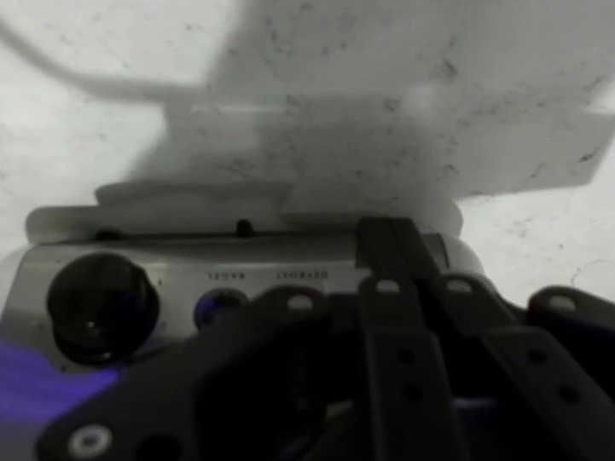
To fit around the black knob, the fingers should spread 1in.
